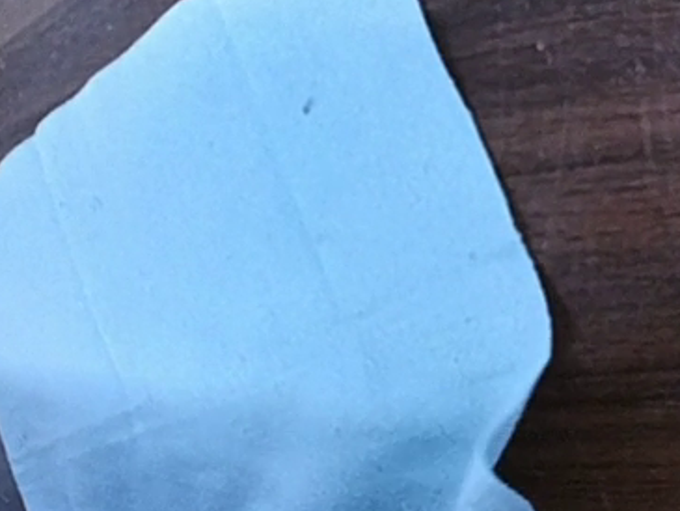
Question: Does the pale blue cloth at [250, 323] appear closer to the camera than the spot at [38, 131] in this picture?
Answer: Yes

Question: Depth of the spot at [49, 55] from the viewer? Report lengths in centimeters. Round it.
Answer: Roughly 13 centimeters

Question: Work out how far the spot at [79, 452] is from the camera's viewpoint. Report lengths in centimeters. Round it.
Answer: Roughly 13 centimeters

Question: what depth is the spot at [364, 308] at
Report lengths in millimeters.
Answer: Roughly 95 millimeters

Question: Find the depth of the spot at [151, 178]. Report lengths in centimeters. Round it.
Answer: Roughly 11 centimeters

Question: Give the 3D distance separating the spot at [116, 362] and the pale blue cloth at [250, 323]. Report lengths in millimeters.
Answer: Roughly 37 millimeters

